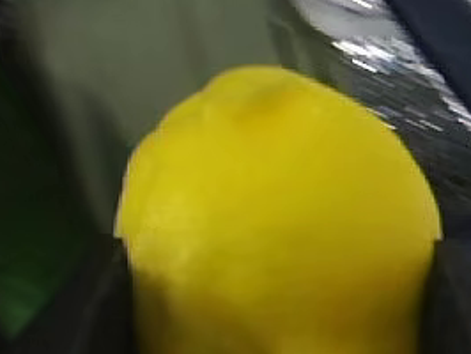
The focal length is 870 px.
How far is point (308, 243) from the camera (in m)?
0.10
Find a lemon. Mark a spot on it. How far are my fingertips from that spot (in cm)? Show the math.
Where the fingertips would meet: at (277, 298), depth: about 12.1 cm
Lemon: at (278, 291), depth: about 10.2 cm
Ahead = object depth - fingertip depth = 10.2 - 12.1 = -1.9 cm
Right of the fingertips: about 0.0 cm
Down from the fingertips: about -0.5 cm
Distance = sqrt(ahead^2 + right^2 + down^2) = sqrt((-1.9)^2 + 0.0^2 + (-0.5)^2) = 2.0 cm
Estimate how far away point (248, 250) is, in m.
0.10
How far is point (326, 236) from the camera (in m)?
0.10
